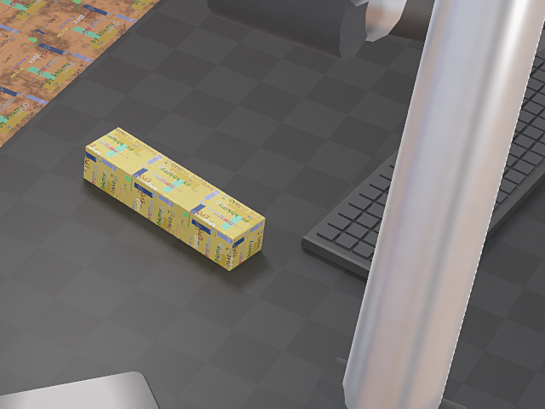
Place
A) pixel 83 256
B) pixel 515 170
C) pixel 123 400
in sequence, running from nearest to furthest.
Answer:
pixel 123 400
pixel 83 256
pixel 515 170

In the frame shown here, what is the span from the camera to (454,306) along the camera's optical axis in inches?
54.01

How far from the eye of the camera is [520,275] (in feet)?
6.046

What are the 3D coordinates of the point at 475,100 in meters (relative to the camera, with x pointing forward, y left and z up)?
(1.288, -0.130, 0.066)

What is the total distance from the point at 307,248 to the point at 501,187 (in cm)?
21.1

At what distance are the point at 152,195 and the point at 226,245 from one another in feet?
0.293

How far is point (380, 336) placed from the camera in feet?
4.545

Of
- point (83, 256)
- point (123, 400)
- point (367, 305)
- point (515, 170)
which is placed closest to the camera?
point (367, 305)

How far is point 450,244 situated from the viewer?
134.0cm

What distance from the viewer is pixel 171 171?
1843 millimetres

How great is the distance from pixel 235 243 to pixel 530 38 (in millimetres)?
562

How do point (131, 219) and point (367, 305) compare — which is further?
point (131, 219)

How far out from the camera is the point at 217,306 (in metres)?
1.764

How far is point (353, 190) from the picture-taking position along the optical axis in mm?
1892

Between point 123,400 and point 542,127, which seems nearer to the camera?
point 123,400

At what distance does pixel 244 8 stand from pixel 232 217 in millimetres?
438

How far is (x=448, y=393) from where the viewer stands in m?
1.710

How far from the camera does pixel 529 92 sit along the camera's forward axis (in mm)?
2045

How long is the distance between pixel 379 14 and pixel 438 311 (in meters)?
0.215

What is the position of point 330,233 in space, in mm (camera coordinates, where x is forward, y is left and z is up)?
(1833, -53, -27)

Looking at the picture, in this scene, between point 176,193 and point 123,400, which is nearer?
point 123,400

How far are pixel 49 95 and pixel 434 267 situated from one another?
90.45 inches

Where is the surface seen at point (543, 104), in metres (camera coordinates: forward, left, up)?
(2.031, -0.274, 0.101)
